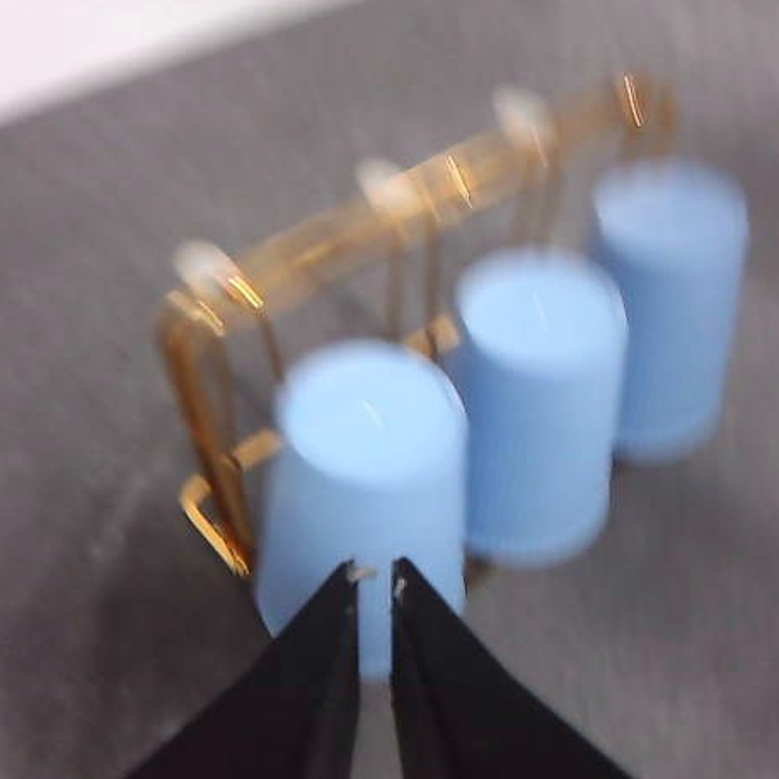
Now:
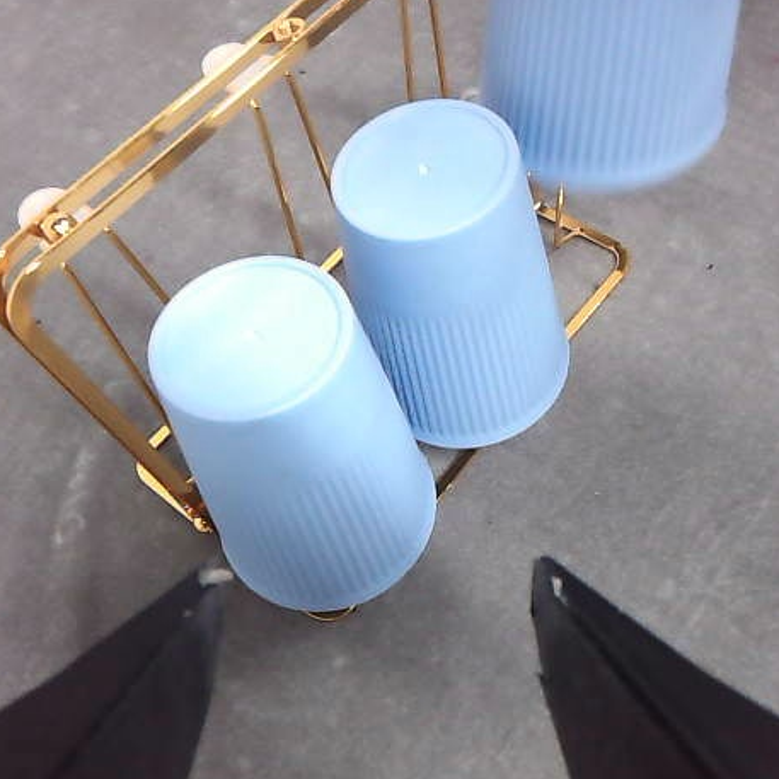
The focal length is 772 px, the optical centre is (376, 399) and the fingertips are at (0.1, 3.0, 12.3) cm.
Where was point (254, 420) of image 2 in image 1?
[361, 484]
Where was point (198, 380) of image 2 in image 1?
[324, 440]
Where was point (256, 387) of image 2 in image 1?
[370, 458]
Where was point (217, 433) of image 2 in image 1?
[329, 489]
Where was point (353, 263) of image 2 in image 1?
[462, 374]
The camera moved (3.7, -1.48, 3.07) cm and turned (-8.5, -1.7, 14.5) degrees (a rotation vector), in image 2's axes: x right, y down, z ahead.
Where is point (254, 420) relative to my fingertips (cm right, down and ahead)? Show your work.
In image 1: (361, 484)
Lens distortion: small
Without the rotation = (361, 484) rotated by (8.5, 1.7, -14.5) degrees = (391, 368)
Parallax in x = 391 - 254 = 137 px
Pixels from centre = 391 - 376 = 15 px
Depth = (focal length × move right - pixels from centre × move ahead) / parallax = (772 × 3.7 - 15 × 3.07) / 137 = (2856.4 - 46.05) / 137 = 2810.35 / 137 = 20.5 cm
Right of the camera = (x - centre x) × depth / focal length = (254 - 376) × 20.5 / 772 = -3.2 cm
Down from the camera = (y - centre y) × depth / focal length = (420 - 399) × 20.5 / 772 = 0.6 cm
From the fingertips = (right, down, depth) - fingertips = (-3.2, 0.6, 20.5) - (0.1, 3.0, 12.3) = (-3.3, -2.4, 8.2) cm
Between the fingers? no
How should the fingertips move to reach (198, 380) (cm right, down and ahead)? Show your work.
In image 1: (324, 440)
Lens distortion: small
Without the rotation = (324, 440) rotated by (8.5, 1.7, -14.5) degrees = (344, 335)
Parallax in x = 344 - 198 = 146 px
Pixels from centre = 344 - 376 = -32 px
Depth = (focal length × move right - pixels from centre × move ahead) / parallax = (772 × 3.7 - (-32) × 3.07) / 146 = (2856.4 - (-98.24)) / 146 = 2954.64 / 146 = 20.2 cm
Right of the camera = (x - centre x) × depth / focal length = (198 - 376) × 20.2 / 772 = -4.7 cm
Down from the camera = (y - centre y) × depth / focal length = (380 - 399) × 20.2 / 772 = -0.5 cm
From the fingertips = (right, down, depth) - fingertips = (-4.7, -0.5, 20.2) - (0.1, 3.0, 12.3) = (-4.8, -3.5, 7.9) cm
Between the fingers? no
